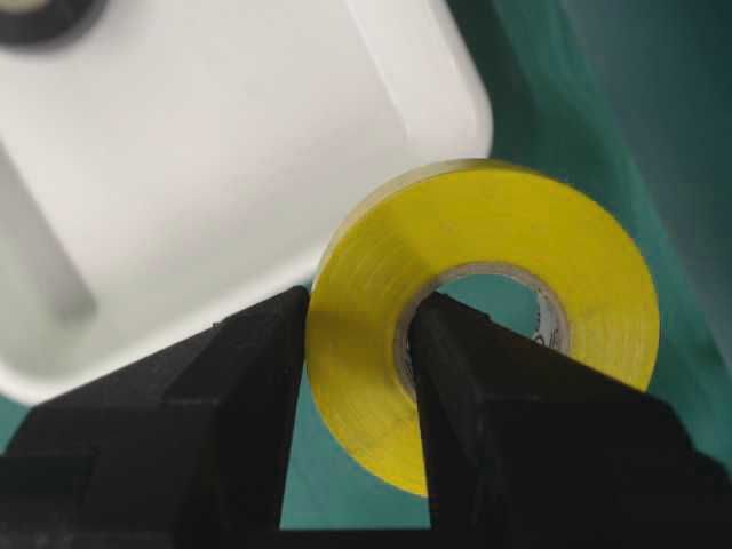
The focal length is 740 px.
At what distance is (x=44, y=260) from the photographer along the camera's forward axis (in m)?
0.313

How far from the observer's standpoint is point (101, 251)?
1.040 feet

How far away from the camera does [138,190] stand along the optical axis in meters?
0.318

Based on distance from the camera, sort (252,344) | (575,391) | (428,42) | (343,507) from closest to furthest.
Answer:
(575,391)
(252,344)
(428,42)
(343,507)

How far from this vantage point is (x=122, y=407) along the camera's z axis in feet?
0.292

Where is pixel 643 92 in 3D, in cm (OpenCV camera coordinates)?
(13.9, -9.5, 36.6)

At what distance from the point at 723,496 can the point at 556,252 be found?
63 mm

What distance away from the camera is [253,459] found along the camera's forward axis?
0.111 metres

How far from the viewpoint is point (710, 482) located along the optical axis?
0.076 m

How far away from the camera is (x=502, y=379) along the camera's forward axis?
3.86 inches

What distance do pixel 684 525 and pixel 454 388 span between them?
39mm

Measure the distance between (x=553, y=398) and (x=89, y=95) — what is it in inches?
10.81

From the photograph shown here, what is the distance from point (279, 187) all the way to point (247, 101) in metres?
0.039

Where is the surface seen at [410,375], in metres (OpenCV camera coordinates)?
(0.009, 0.017, 0.141)

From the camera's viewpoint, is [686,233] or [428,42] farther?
[686,233]

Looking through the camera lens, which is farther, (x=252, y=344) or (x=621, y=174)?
(x=621, y=174)

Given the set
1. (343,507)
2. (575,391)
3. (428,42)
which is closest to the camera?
(575,391)

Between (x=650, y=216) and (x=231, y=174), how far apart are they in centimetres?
20.8

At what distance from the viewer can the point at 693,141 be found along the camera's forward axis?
0.374m

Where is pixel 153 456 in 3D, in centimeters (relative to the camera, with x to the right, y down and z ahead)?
(-2.2, 1.8, 8.0)

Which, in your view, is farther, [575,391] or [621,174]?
[621,174]

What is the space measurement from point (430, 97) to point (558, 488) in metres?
0.265

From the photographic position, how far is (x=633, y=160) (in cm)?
36.8
